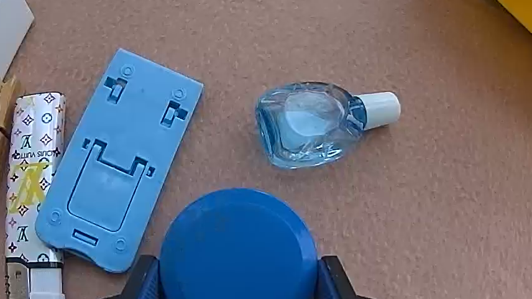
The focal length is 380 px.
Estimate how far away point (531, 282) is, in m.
0.12
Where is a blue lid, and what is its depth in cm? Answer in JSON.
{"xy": [240, 257], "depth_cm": 11.2}
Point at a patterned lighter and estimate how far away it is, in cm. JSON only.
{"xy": [33, 274], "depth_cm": 11.5}
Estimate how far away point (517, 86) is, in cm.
16.0
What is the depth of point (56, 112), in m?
0.14
